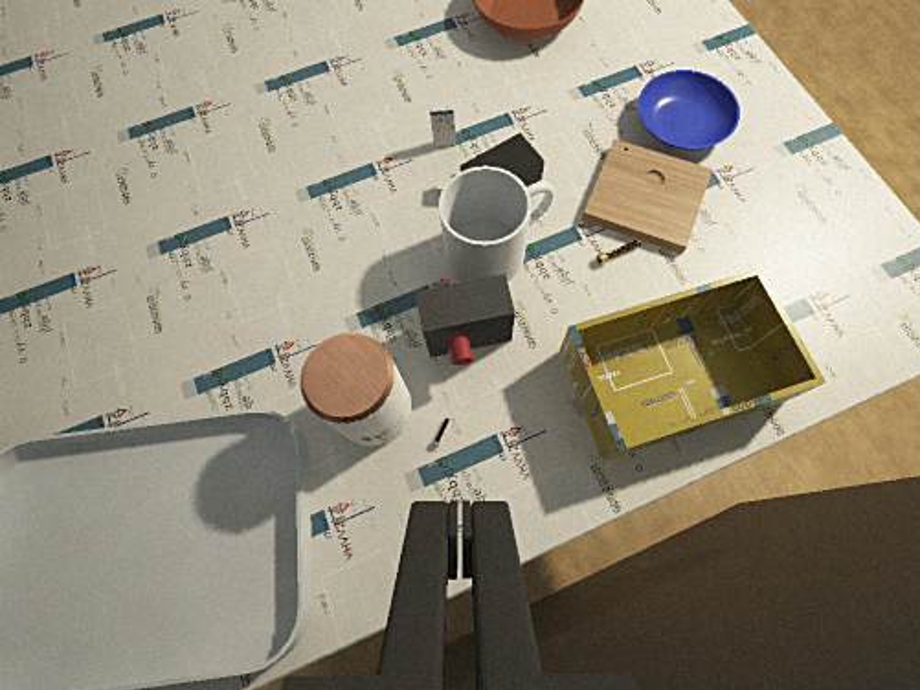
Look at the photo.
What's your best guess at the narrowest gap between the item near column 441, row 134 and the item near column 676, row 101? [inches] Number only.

8.2

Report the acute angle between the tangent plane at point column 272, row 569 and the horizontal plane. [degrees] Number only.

0

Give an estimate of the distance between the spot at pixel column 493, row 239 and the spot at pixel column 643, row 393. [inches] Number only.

8.8

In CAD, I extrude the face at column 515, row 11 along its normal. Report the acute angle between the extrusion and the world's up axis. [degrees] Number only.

0

